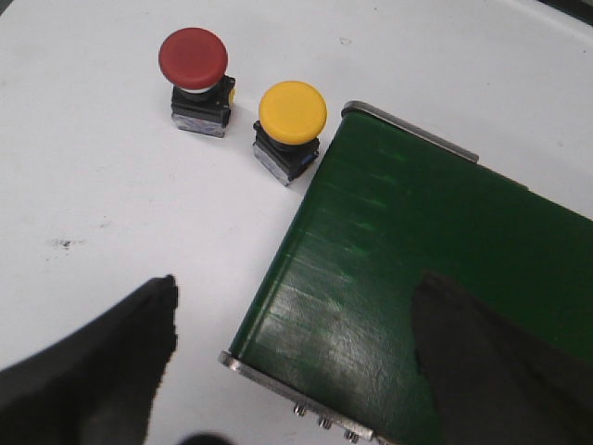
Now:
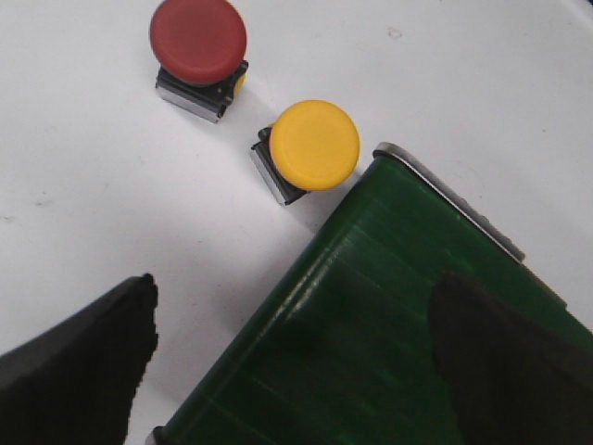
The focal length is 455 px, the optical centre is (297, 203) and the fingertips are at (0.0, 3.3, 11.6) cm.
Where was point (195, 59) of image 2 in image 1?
[193, 72]
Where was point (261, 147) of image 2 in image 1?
[258, 137]
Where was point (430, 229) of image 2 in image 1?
[396, 153]
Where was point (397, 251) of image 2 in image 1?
[374, 174]
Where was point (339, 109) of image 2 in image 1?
[304, 82]
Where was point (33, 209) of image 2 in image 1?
[99, 230]
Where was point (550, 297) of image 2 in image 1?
[510, 183]
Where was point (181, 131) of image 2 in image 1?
[197, 149]
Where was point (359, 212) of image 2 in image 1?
[338, 154]
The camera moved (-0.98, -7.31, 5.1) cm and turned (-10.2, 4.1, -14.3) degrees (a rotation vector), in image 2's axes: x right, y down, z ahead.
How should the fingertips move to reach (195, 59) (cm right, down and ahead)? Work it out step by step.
Match in image 1: (193, 72)
Lens distortion: small
With the camera's turn undone = (193, 72) rotated by (10.2, -4.1, 14.3) degrees = (199, -53)
Disparity in y = -53 − 59 = -112 px
Pixels from centre = -53 − 203 = -256 px
Depth = (focal length × move down − pixels from centre × move ahead) / disparity = (455 × (-7.31) − (-256) × 5.1) / (-112) = (-3326.05 − (-1305.6)) / (-112) = -2020.45 / (-112) = 18.0 cm
Right of the camera = (x − centre x) × depth / focal length = (195 − 297) × 18.0 / 455 = -4.0 cm
Down from the camera = (y − centre y) × depth / focal length = (59 − 203) × 18.0 / 455 = -5.7 cm
From the fingertips = (right, down, depth) − fingertips = (-4.0, -5.7, 18.0) − (0.0, 3.3, 11.6) = (-4.0, -9.0, 6.4) cm
If I closed now, would that point be between the fingertips? no
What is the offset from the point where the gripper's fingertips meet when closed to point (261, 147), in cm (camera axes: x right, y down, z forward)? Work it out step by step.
Match in image 1: (258, 137)
Lens distortion: small
With the camera's turn undone = (258, 137) rotated by (10.2, -4.1, 14.3) degrees = (252, 39)
Disparity in y = 39 − 147 = -108 px
Pixels from centre = 39 − 203 = -164 px
Depth = (focal length × move down − pixels from centre × move ahead) / disparity = (455 × (-7.31) − (-164) × 5.1) / (-108) = (-3326.05 − (-836.4)) / (-108) = -2489.65 / (-108) = 23.1 cm
Right of the camera = (x − centre x) × depth / focal length = (261 − 297) × 23.1 / 455 = -1.8 cm
Down from the camera = (y − centre y) × depth / focal length = (147 − 203) × 23.1 / 455 = -2.8 cm
From the fingertips = (right, down, depth) − fingertips = (-1.8, -2.8, 23.1) − (0.0, 3.3, 11.6) = (-1.8, -6.1, 11.5) cm
If I closed now, would that point be between the fingertips? no
